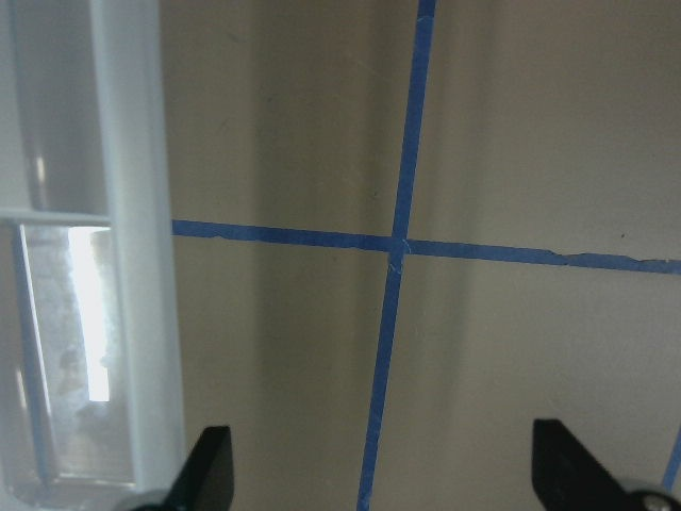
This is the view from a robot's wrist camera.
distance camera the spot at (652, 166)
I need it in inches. 12.3 inches or so.
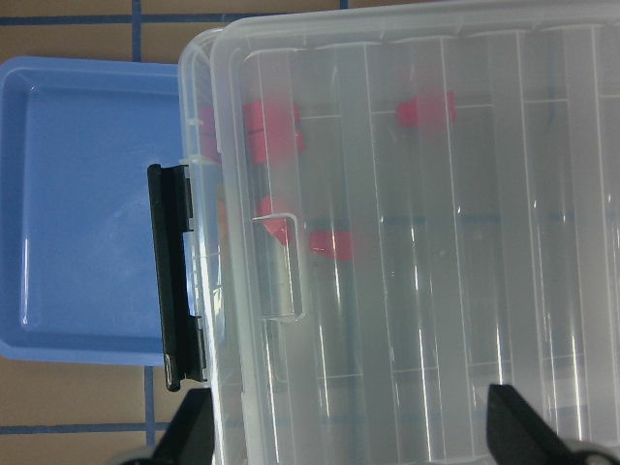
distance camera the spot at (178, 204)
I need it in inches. 13.8 inches or so.
